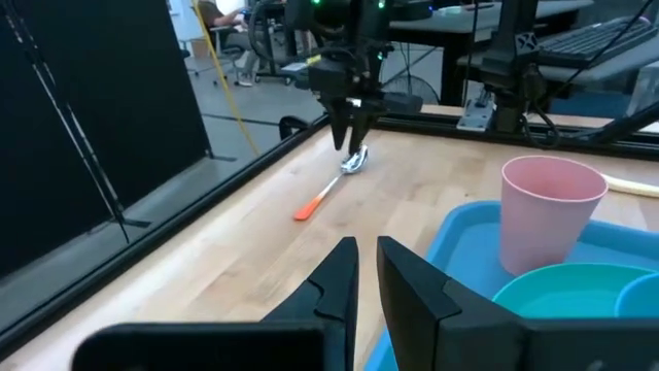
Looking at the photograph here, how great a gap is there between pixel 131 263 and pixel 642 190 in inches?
27.08

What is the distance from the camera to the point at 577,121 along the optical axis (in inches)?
25.63

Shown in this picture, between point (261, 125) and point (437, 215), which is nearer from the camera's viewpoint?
point (437, 215)

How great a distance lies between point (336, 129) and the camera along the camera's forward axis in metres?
0.484

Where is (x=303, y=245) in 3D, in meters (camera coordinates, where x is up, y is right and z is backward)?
(-0.072, -0.037, -0.426)

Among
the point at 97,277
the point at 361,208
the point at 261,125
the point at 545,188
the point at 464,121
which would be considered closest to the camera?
the point at 545,188

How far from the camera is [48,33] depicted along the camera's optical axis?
5.729ft

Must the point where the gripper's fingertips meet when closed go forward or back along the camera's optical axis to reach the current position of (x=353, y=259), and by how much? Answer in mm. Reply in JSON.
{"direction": "back", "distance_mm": 22}

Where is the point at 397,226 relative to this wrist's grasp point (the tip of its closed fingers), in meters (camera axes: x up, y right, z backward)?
(-0.029, 0.077, -0.333)

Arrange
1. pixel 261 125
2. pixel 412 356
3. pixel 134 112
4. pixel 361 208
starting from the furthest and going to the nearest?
pixel 261 125, pixel 134 112, pixel 361 208, pixel 412 356

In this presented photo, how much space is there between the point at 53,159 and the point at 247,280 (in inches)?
82.00

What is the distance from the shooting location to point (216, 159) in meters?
2.952

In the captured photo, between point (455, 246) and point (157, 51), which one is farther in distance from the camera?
point (157, 51)

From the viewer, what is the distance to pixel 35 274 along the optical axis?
70.71 inches

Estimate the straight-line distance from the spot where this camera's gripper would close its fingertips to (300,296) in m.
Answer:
0.045

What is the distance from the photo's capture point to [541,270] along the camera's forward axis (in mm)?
298

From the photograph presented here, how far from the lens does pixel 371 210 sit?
478 mm

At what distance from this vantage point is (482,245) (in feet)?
1.299

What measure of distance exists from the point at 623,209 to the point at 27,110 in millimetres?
2378

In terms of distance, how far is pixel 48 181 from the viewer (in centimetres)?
183.2

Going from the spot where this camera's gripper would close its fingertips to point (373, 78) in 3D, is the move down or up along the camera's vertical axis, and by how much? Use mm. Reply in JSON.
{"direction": "up", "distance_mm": 161}

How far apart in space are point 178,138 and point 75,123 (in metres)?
0.761

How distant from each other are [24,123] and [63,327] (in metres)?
1.949

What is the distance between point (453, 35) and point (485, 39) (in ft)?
0.428

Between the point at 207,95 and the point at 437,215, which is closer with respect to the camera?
the point at 437,215

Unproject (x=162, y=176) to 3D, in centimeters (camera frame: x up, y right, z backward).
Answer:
(9.8, -129.8, -253.8)

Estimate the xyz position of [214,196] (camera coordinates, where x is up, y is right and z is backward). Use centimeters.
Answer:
(-1.1, -18.6, -52.9)
